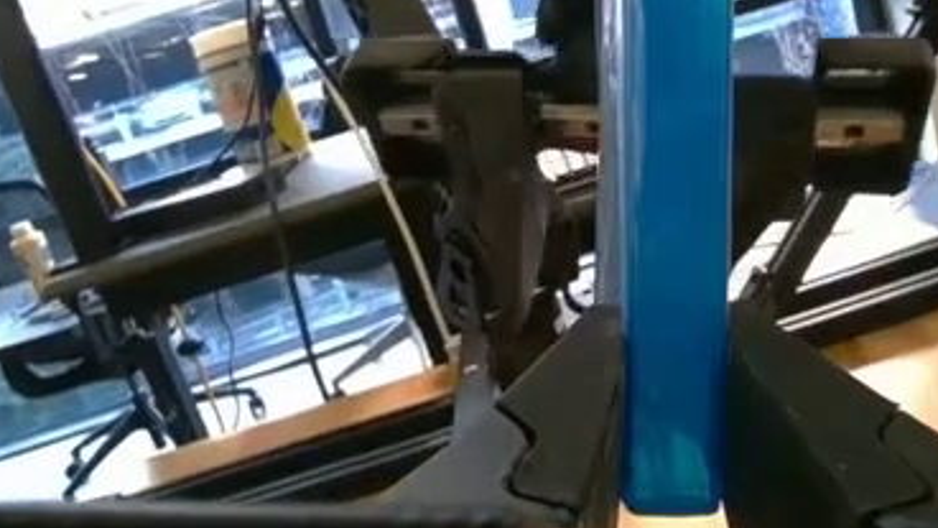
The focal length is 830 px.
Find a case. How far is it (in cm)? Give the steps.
Location: (671, 116)
Edges: (613, 122), (730, 122)
Span in pixels = 730 - 613 = 117 px
Actual span: about 1.3 cm
Depth = focal length * actual span / span in pixels = 830 * 1.3 / 117 = 9.2 cm
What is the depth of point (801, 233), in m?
0.54
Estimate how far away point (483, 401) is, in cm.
56.5
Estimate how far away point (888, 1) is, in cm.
312.9
